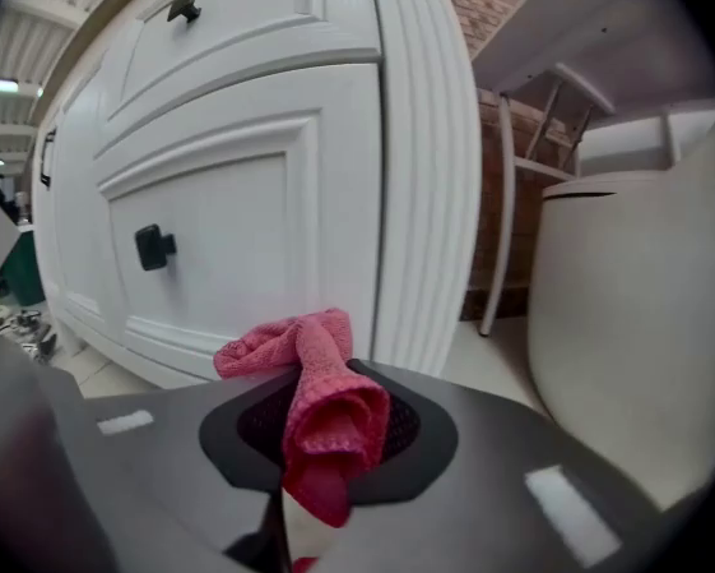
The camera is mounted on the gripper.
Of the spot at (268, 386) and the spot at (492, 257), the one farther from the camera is the spot at (492, 257).
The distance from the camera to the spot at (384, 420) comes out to 8 centimeters.
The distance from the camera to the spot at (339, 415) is 8 centimeters.
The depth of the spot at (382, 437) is 8 centimeters.
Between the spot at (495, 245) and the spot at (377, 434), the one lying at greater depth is the spot at (495, 245).
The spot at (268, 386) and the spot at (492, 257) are 112 centimeters apart.
